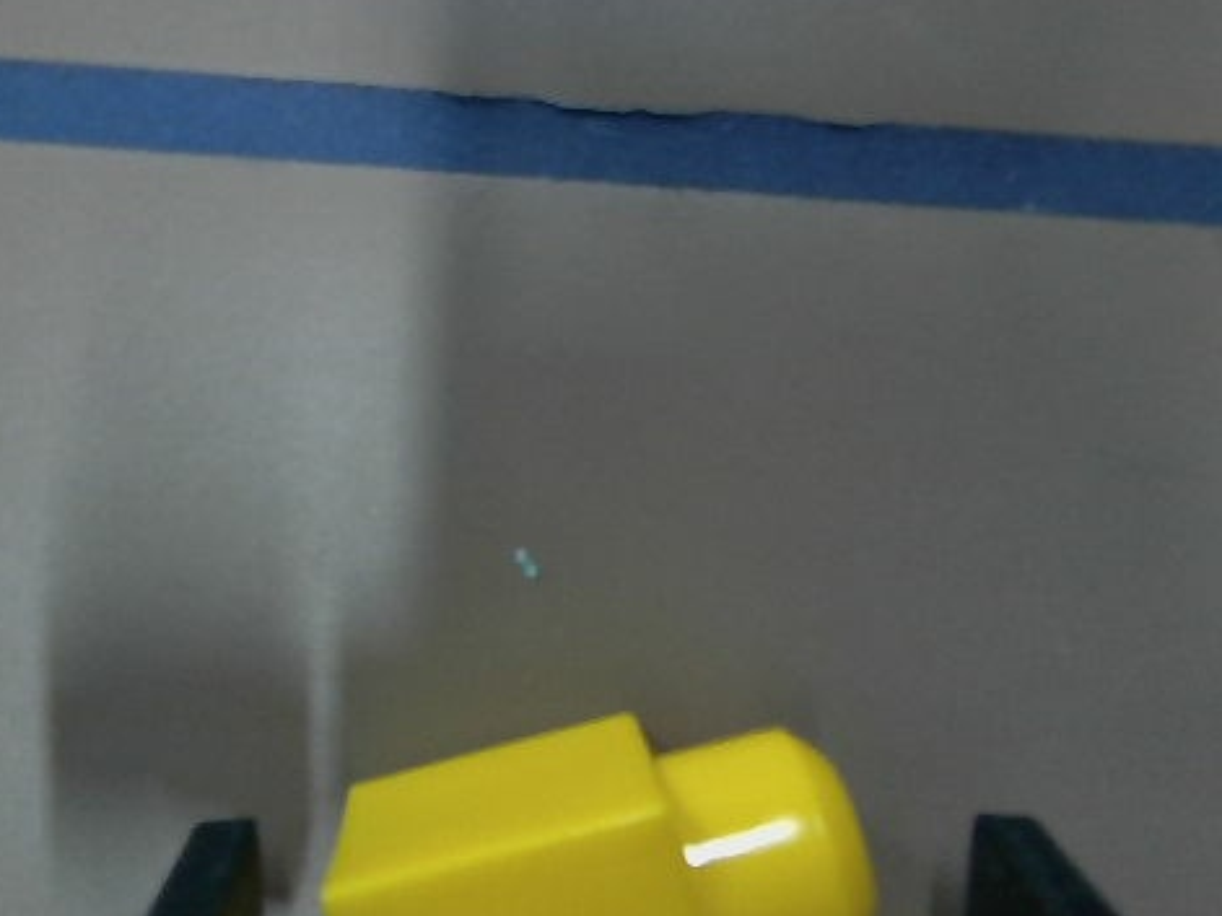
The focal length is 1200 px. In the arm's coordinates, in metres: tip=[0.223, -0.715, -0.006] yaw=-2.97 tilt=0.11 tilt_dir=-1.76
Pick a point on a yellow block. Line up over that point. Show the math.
Yellow block: at (603, 865)
Going straight down, the gripper lands at: (621, 836)
Gap right in the image ≈ -0.005 m
Gap up in the image ≈ 0.010 m, after correcting for the viewing angle (in raw pixels, the point is below the landing spot)
Image right, in the arm's axes = (cos(yaw), sin(yaw)) = (cos(-2.97), sin(-2.97)) = (-0.985, -0.171)
Image up, in the arm's axes = (-sin(yaw), cos(yaw)) = (0.171, -0.985)
Move = gap right * image right + gap up * image up = -0.005 * (-0.985, -0.171) + 0.010 * (0.171, -0.985) = (0.007, -0.009) m
Target = tip + move = (0.223, -0.715) + (0.007, -0.009) = (0.230, -0.724) m
Distance to move = sqrt(0.007^2 + (-0.009)^2) = 0.011 m
Lined up to begin with (within 0.02 m)? 0.011 < 0.02, so yes
